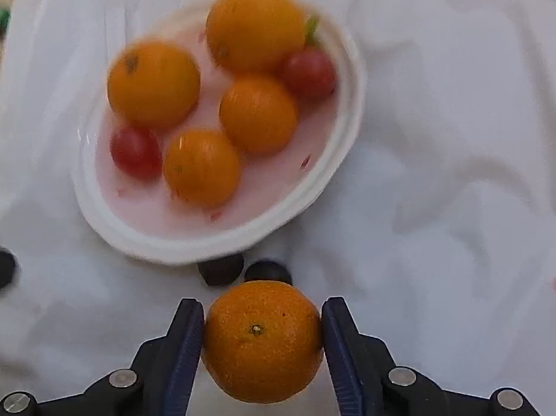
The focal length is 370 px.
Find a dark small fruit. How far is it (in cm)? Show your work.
Position in the image: (265, 269)
Edges: (246, 269), (289, 272)
Span in the image = √((289 - 246)² + (272 - 269)²) = 43 px
True span ≈ 2.2 cm
Depth = focal length · true span / span in the image = 370 · 2.2 / 43 = 18.9 cm
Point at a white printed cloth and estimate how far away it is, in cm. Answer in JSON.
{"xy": [538, 215], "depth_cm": 13.9}
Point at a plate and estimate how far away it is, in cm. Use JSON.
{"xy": [138, 218], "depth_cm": 21.8}
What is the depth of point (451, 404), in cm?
6.8
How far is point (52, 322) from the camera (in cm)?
22.0
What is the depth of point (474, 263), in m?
0.146
